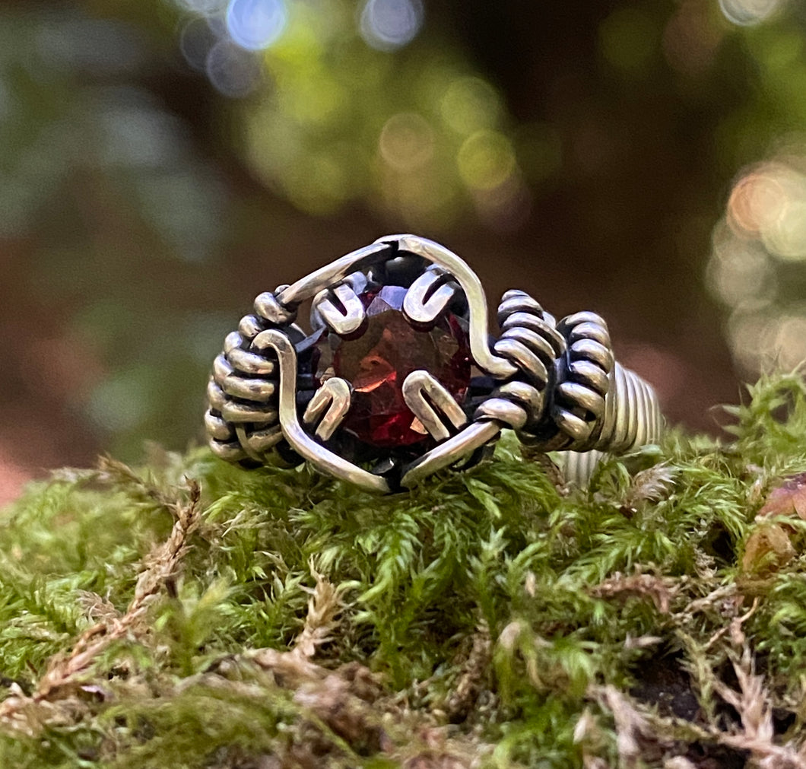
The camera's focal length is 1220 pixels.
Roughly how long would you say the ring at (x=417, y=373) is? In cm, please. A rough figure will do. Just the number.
2

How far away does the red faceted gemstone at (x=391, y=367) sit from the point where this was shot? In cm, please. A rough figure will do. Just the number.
6

